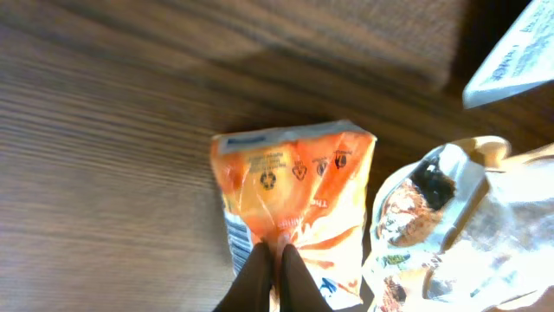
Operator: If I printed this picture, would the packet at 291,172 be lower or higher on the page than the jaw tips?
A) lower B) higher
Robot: B
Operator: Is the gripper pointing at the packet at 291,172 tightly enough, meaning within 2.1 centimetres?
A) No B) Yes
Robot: A
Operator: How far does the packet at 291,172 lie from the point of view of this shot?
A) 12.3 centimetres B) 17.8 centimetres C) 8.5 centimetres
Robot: C
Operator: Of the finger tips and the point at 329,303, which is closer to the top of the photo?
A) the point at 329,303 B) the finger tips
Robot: B
